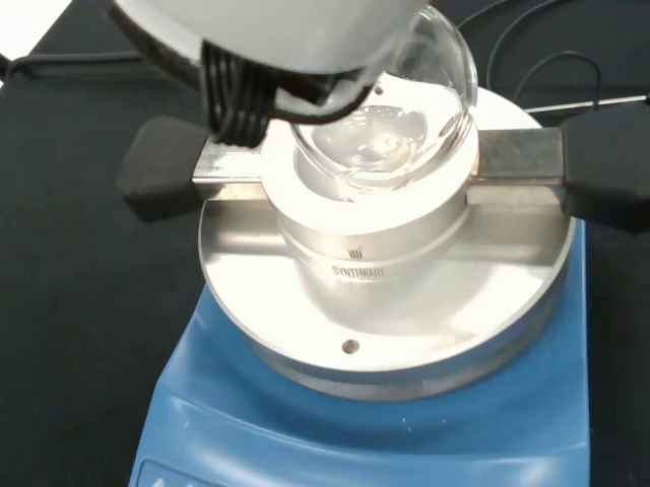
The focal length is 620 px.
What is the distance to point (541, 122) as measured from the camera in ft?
1.22

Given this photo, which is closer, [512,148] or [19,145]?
[512,148]

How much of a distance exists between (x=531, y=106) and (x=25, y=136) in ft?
1.14

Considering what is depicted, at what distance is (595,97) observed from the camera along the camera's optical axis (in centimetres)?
37.2

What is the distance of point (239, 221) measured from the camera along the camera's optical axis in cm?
24.3

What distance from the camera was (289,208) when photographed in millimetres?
209

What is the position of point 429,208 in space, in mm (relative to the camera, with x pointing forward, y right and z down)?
(199, 33, -12)

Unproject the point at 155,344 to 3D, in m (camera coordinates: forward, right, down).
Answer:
(0.324, -0.089, 0.052)

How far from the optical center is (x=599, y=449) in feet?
0.84

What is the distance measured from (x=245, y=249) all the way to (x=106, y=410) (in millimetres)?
131

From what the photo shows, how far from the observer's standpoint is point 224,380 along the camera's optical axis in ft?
0.79

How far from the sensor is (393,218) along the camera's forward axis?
200 mm

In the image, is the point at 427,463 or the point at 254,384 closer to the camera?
the point at 427,463

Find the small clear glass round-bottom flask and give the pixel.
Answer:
[391, 112]

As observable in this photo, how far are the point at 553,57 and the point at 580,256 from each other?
20.6 centimetres

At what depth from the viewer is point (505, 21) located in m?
0.43

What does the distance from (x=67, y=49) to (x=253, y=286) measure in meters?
0.38

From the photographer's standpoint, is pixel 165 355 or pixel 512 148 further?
pixel 165 355
